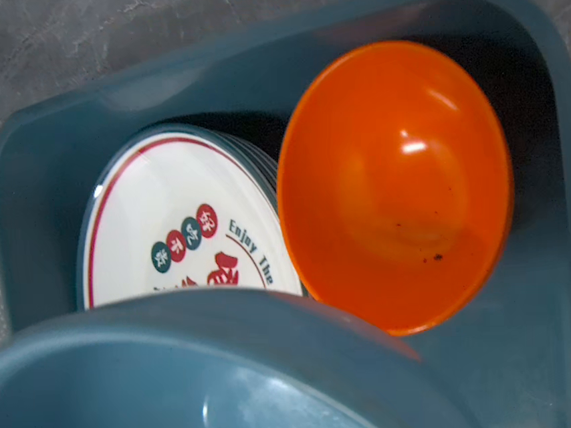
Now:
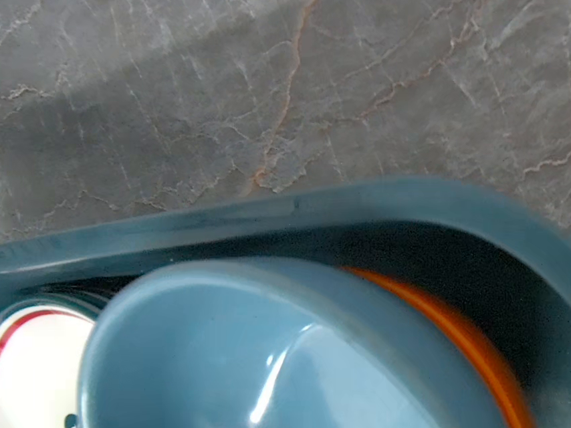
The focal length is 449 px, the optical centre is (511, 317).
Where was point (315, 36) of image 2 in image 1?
out of view
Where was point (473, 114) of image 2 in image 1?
hidden
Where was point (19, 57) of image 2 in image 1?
out of view
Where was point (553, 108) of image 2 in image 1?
out of view
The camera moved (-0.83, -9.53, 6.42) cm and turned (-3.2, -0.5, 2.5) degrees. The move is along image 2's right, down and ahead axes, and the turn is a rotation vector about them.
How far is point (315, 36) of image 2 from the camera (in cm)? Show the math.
In image 1: out of view, so can't triangulate
Estimated depth ≈ 16.8 cm
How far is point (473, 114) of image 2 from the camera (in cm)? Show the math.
In image 1: hidden, so can't triangulate
Estimated depth ≈ 15.3 cm
